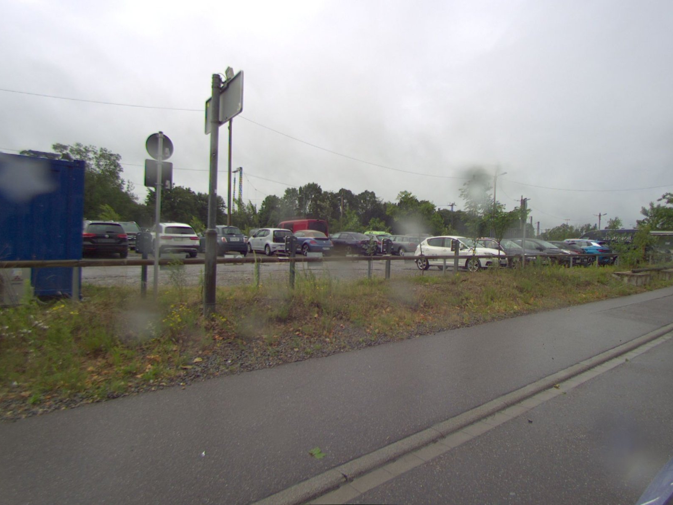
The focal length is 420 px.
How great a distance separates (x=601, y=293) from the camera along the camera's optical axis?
36.3 feet

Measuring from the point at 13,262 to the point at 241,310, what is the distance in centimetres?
313

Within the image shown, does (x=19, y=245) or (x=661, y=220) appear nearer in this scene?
(x=19, y=245)

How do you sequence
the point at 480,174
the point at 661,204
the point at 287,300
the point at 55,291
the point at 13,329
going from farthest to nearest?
the point at 661,204, the point at 480,174, the point at 55,291, the point at 287,300, the point at 13,329

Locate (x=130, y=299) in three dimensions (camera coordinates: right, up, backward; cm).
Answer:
(-330, -72, -685)

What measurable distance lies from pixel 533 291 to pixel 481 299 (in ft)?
6.66

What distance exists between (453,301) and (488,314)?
0.77 metres

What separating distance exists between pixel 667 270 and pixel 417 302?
15179 mm

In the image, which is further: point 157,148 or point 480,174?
point 480,174

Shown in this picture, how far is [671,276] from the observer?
16722 mm

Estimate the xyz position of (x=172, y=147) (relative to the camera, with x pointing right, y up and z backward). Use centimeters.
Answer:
(-265, 164, -685)

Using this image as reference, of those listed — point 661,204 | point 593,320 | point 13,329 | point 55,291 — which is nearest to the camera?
point 13,329

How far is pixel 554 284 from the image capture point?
11670 millimetres

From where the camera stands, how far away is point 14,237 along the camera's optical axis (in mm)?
6692

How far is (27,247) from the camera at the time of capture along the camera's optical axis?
6.79m

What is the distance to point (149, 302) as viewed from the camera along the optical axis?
6.14 meters

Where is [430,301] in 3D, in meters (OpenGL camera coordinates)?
(1.83, -0.92, -8.02)

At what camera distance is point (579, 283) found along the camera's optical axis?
41.2 feet

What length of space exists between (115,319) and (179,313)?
2.46 ft

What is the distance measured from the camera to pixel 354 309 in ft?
23.3

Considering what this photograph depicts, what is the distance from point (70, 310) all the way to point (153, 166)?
236cm

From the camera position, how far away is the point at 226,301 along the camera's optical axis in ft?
20.3
